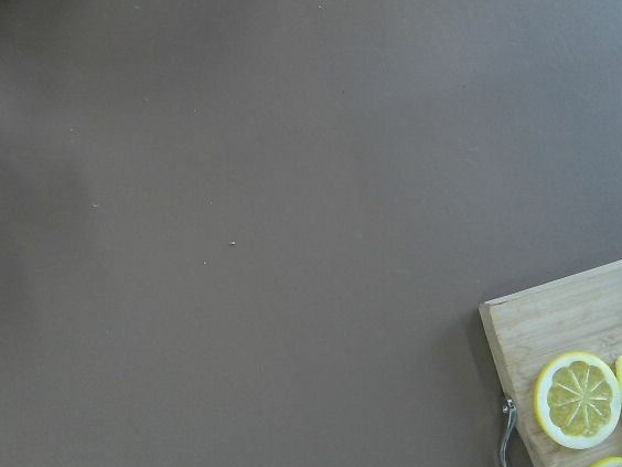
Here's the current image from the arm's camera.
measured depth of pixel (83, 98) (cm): 33.0
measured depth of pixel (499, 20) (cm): 37.6
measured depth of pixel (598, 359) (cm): 32.7
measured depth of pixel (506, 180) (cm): 35.9
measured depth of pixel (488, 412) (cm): 33.4
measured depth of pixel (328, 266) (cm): 33.5
